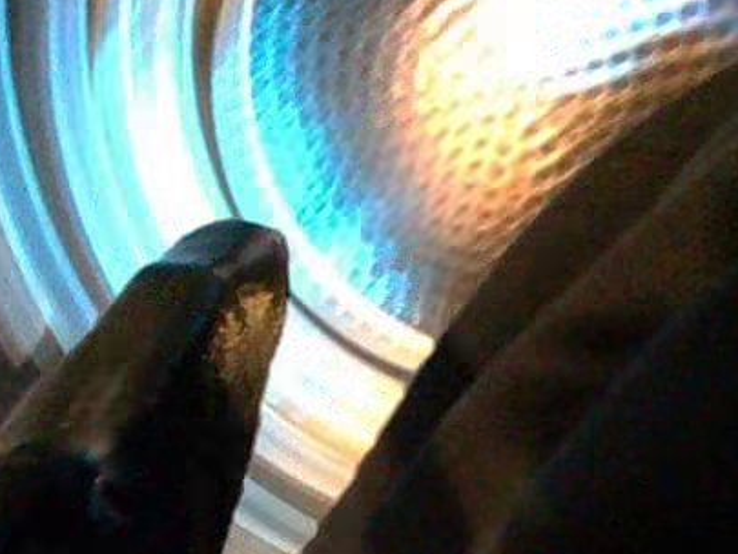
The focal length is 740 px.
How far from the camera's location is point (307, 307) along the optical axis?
18.88 inches

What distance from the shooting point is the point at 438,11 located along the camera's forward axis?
0.41 meters

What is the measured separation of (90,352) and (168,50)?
41.0 cm

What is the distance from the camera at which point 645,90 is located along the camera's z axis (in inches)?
14.77

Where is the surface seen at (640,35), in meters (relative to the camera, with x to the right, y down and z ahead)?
(0.141, -0.125, 0.369)

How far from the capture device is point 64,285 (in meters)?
0.45

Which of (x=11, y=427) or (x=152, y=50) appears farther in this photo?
(x=152, y=50)

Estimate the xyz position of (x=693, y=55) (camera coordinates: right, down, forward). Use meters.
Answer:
(0.165, -0.112, 0.360)

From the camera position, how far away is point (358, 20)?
427 mm

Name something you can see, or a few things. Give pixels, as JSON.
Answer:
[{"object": "dark garment", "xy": [713, 385]}]

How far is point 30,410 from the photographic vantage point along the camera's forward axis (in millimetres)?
66

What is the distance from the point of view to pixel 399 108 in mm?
435

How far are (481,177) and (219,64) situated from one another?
0.17 metres

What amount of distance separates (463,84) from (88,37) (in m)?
0.22

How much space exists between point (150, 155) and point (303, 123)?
9.5 centimetres

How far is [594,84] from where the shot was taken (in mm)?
387

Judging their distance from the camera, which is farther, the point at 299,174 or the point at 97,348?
the point at 299,174
